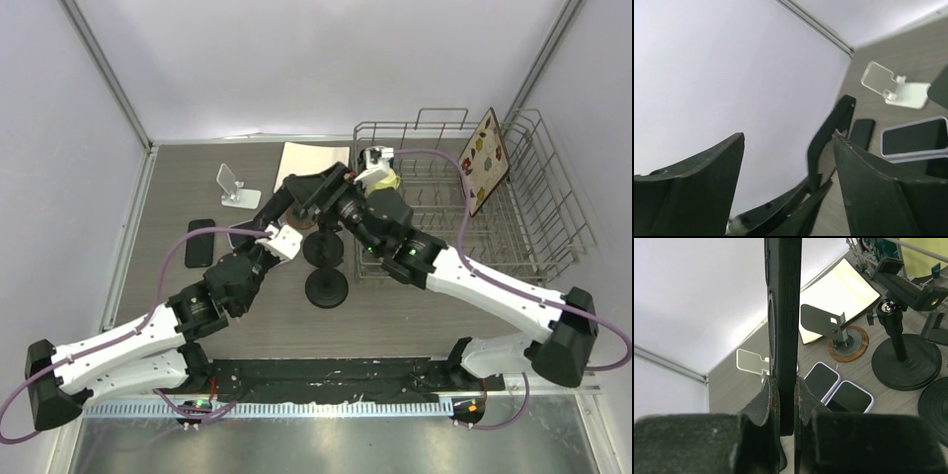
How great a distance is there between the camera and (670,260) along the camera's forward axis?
508mm

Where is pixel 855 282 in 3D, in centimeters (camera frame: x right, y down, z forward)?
(16.6, -19.4, 49.7)

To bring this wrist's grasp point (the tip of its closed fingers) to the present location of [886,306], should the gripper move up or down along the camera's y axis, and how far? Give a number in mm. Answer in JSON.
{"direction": "up", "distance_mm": 78}

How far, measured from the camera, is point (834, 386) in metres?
0.404

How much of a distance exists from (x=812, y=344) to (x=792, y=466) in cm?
28.6

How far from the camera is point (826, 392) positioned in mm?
407

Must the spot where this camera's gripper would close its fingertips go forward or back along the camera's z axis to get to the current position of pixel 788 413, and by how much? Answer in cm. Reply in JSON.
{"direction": "back", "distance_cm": 2.8}

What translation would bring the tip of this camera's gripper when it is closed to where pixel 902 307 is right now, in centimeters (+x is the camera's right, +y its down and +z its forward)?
(13.3, -7.6, 7.4)

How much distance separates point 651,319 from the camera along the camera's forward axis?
0.590m

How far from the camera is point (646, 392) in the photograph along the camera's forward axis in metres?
0.577

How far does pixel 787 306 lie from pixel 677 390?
70.4cm

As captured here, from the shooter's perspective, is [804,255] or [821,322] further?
[804,255]

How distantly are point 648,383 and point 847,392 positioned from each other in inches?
23.62

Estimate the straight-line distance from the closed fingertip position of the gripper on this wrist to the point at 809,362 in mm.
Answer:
341

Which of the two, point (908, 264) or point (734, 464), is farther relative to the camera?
point (908, 264)

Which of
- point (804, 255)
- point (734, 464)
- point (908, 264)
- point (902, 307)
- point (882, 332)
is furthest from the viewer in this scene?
point (804, 255)

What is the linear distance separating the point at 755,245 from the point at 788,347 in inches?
21.57

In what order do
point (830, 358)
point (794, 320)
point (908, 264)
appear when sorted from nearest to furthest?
1. point (794, 320)
2. point (908, 264)
3. point (830, 358)

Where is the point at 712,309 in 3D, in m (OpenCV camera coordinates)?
(-0.262, -0.157, 0.635)

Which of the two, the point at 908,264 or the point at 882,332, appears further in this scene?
the point at 882,332

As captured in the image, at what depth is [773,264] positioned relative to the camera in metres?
0.115

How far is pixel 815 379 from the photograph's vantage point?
43.8 centimetres

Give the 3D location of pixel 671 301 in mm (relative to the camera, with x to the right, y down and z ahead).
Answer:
(-362, -167, 575)

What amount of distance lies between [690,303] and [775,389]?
60.3cm

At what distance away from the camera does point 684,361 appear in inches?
28.81

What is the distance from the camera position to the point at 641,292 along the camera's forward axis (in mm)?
534

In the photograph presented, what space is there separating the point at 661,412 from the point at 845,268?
2.248 feet
